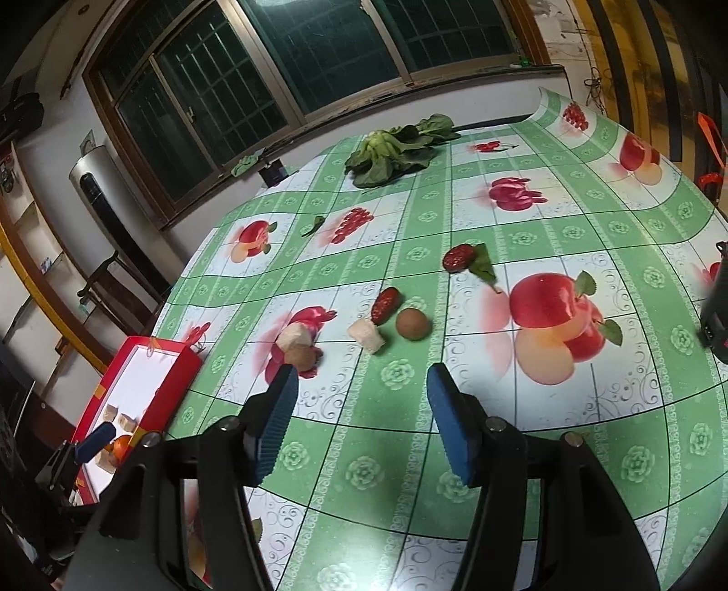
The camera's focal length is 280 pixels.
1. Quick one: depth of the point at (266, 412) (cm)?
8.3cm.
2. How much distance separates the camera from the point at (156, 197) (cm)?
158.7cm.
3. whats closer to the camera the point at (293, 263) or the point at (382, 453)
The point at (382, 453).
